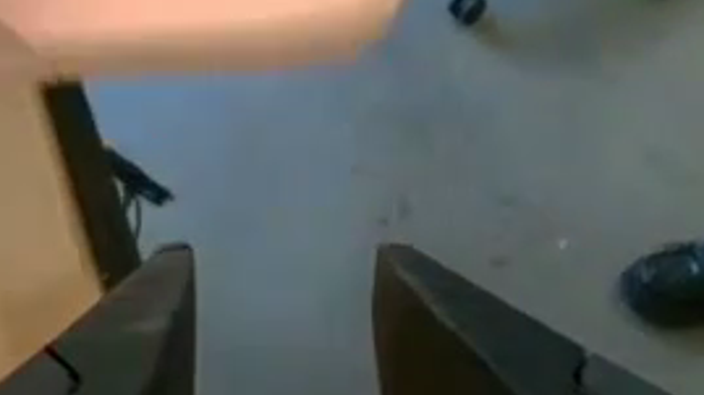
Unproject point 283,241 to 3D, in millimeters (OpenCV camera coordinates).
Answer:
(-112, 70, 1351)

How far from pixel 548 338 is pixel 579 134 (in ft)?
4.763

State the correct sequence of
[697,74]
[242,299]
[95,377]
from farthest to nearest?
[697,74] → [242,299] → [95,377]

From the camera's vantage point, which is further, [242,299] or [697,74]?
[697,74]

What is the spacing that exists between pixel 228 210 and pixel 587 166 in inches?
22.97

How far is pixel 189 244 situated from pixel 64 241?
0.903 m

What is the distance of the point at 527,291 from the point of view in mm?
1342

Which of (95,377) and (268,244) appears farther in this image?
(268,244)

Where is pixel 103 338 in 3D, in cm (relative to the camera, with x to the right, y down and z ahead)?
(-2.3, 1.3, 7.7)

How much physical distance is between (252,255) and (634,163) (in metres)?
0.634

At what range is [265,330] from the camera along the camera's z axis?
1.275 metres

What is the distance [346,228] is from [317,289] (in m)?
0.113

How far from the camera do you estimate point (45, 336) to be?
1.362 ft

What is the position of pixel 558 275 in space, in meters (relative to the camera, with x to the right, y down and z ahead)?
(0.299, 0.115, 1.358)

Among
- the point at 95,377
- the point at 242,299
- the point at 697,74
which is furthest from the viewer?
the point at 697,74

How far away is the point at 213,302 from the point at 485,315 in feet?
4.046

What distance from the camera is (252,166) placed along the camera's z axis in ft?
4.646

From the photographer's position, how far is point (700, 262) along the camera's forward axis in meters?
1.310

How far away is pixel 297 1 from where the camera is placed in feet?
0.839

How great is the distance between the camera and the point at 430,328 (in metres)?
0.087

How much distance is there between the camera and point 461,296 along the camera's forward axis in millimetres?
94

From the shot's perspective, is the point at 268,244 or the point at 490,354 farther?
the point at 268,244

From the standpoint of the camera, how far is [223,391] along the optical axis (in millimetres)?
1228
